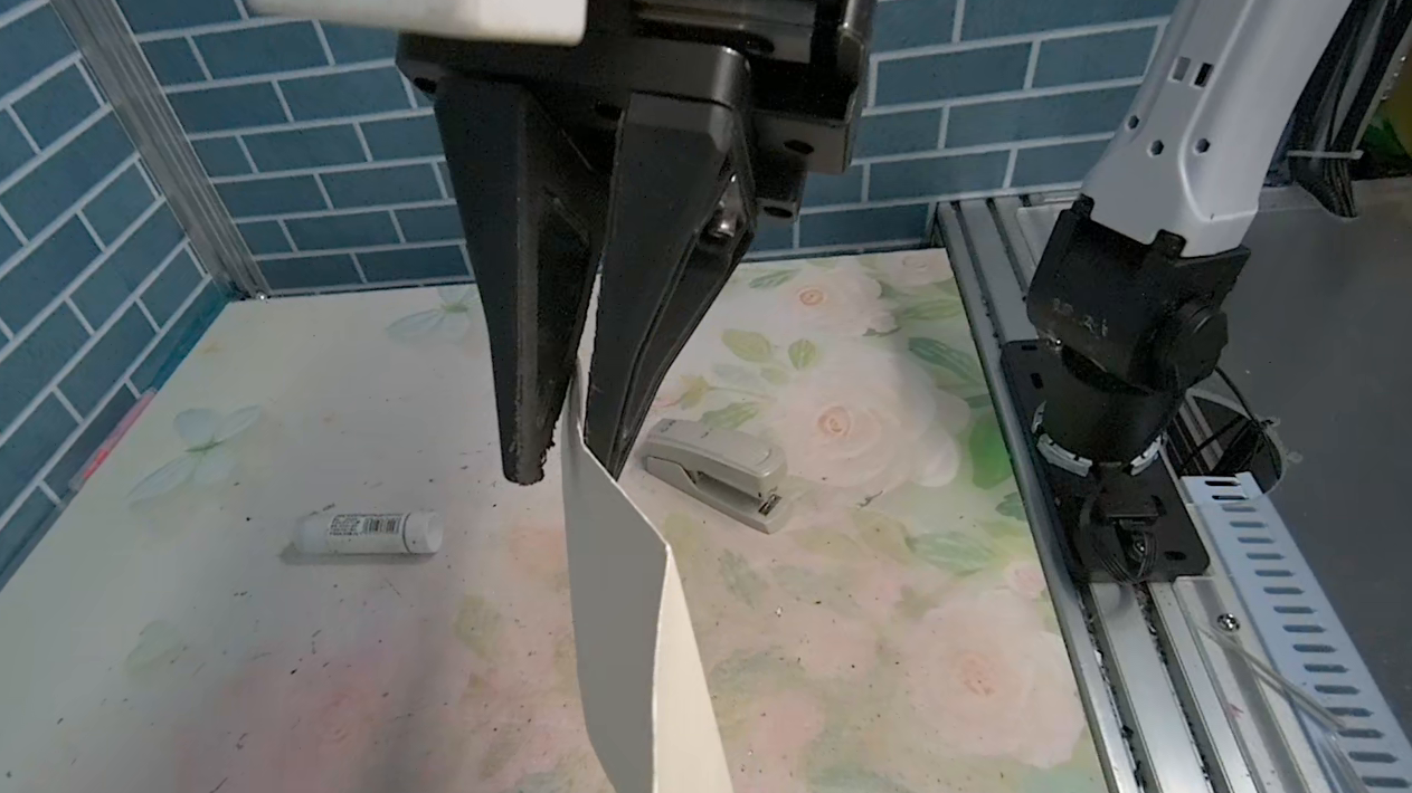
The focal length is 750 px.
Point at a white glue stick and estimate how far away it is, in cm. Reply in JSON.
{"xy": [332, 534], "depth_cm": 50.6}
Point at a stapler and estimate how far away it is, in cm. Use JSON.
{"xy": [727, 469], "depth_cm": 47.2}
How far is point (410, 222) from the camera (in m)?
0.773
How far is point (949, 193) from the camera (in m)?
0.699
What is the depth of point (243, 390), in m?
0.670
